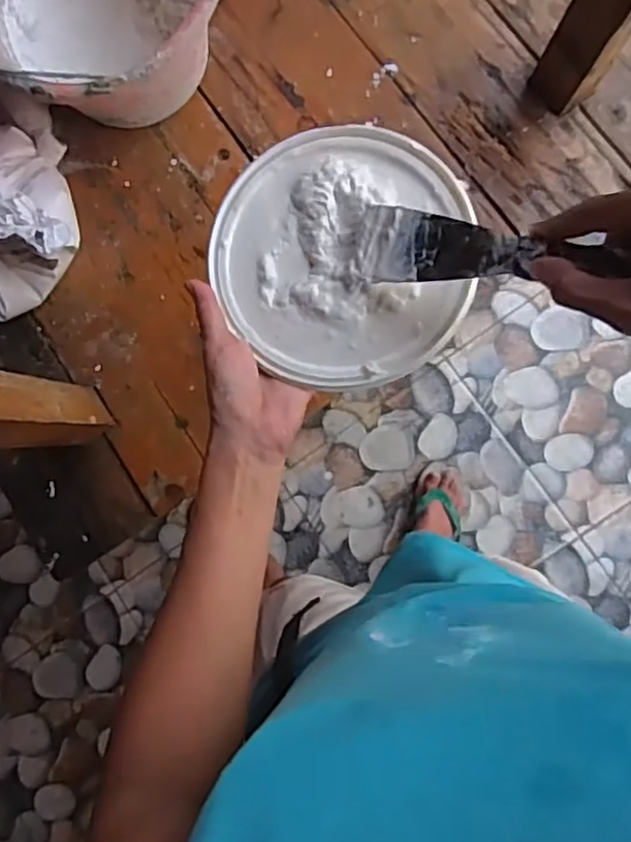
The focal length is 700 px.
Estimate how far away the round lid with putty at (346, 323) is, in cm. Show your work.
Endpoints: (208, 281), (477, 283)
Physical size ≈ 18.2 cm
Size in pixels = √((477 - 208)² + (283 - 281)²) = 269 px
Distance from the camera = focal length × physical size / size in pixels = 700 × 18.2 / 269 = 47.4 cm
